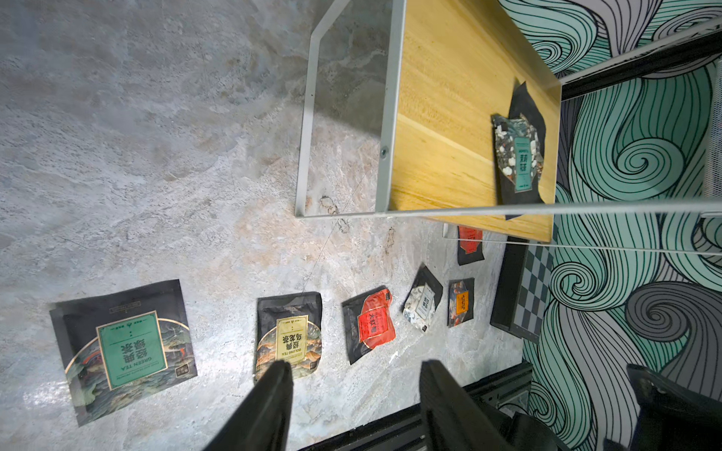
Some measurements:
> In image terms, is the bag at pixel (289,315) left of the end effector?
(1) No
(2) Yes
2
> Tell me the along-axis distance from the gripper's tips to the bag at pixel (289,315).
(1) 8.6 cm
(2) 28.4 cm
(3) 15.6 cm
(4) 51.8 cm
3
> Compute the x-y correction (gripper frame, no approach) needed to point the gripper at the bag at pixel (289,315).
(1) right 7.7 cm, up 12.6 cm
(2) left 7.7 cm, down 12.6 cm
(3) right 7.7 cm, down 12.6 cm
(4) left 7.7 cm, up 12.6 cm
2
